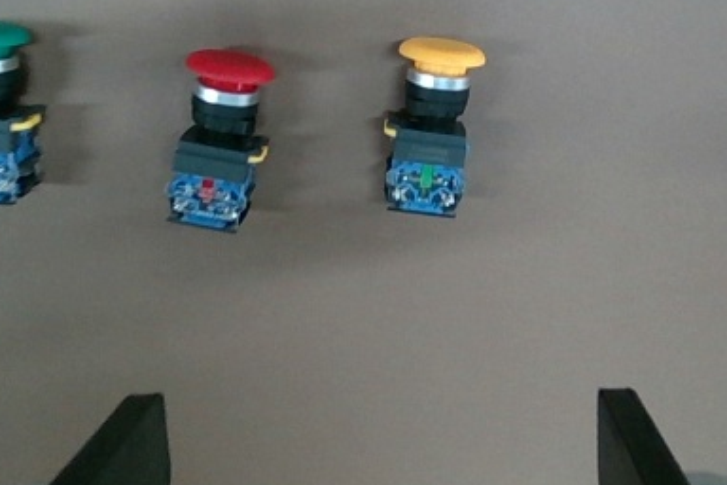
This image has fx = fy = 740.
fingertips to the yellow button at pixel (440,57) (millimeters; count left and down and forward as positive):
[-17, -76, 170]
